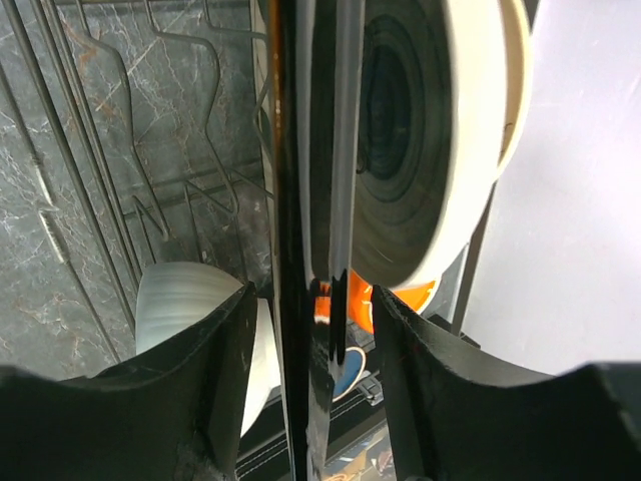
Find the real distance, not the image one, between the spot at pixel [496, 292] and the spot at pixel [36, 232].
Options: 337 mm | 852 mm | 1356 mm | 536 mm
536 mm
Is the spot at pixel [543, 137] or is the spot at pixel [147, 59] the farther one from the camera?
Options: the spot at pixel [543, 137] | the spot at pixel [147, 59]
the spot at pixel [543, 137]
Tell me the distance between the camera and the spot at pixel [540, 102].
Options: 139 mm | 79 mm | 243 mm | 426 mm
426 mm
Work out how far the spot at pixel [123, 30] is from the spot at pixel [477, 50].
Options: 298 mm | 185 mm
185 mm
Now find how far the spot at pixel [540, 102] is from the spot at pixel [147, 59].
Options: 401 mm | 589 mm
401 mm
